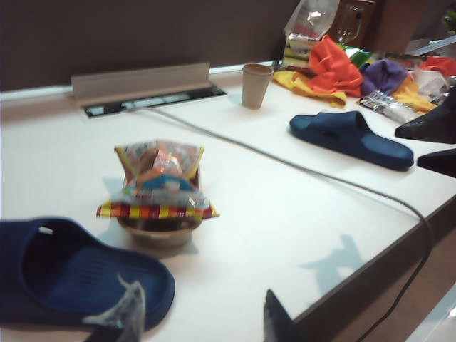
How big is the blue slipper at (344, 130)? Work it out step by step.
Physical span ≈ 26.4 cm
Endpoints: (297, 115), (412, 152)
Span in pixels = √((412 - 297)² + (152 - 115)²) = 121 px
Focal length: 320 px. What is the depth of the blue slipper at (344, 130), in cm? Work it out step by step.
Distance = focal length × physical span / span in pixels = 320 × 26.4 / 121 = 69.8 cm
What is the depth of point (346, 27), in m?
1.088
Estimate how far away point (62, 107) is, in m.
0.717
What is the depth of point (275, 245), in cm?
48.4
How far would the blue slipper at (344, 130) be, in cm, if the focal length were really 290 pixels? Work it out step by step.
Distance = focal length × physical span / span in pixels = 290 × 26.4 / 121 = 63.3 cm
